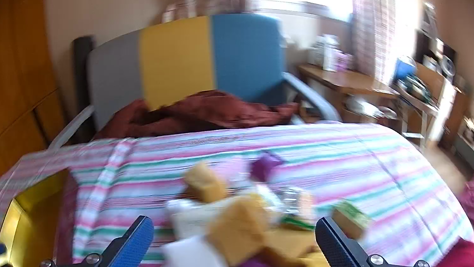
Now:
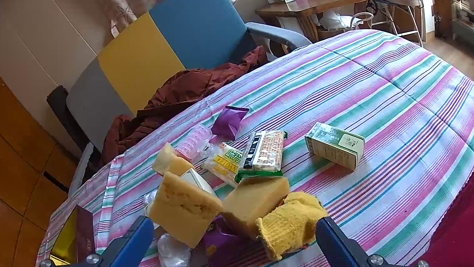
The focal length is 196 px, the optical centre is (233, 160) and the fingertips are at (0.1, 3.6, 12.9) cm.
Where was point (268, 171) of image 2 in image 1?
[303, 223]
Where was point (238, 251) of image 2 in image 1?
out of view
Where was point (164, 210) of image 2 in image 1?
[225, 229]
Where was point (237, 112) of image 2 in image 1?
[275, 161]
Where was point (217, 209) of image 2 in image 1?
[262, 242]
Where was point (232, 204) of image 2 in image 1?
[273, 240]
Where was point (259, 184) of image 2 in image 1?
[297, 231]
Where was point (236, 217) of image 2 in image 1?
[277, 253]
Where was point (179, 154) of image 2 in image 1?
[214, 176]
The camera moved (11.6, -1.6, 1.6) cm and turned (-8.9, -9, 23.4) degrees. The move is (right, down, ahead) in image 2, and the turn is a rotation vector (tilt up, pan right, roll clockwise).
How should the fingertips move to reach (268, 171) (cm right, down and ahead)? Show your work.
In image 1: (303, 223)
Lens distortion: too large to triangulate
Depth by eye ~ 21.1 cm
Right of the camera = (x - centre x) * depth / focal length = (268 - 233) * 21.1 / 196 = 3.8 cm
Down from the camera = (y - centre y) * depth / focal length = (171 - 160) * 21.1 / 196 = 1.2 cm
From the fingertips = (right, down, depth) - fingertips = (3.8, 1.2, 21.1) - (0.1, 3.6, 12.9) = (3.7, -2.4, 8.2) cm
Between the fingers? no
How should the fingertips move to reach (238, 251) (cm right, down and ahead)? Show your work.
In image 1: out of view, so can't triangulate
Depth by eye ~ 19.6 cm
Right of the camera ~ 0.5 cm
Down from the camera ~ 9.9 cm
From the fingertips = (right, down, depth) - fingertips = (0.5, 9.9, 19.6) - (0.1, 3.6, 12.9) = (0.4, 6.3, 6.7) cm
Between the fingers? no
